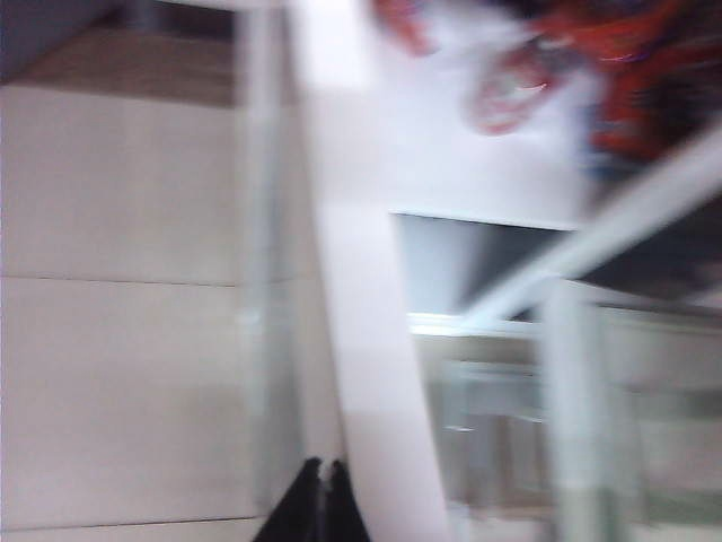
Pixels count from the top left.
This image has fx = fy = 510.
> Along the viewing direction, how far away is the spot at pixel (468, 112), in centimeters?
63.3 cm
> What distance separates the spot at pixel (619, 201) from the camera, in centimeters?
55.4 cm
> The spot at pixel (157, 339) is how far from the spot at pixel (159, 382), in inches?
3.1 in
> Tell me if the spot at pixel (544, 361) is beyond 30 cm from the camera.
Yes
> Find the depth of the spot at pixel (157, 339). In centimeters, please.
94.1 cm
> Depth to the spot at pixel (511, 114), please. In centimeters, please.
60.3 cm
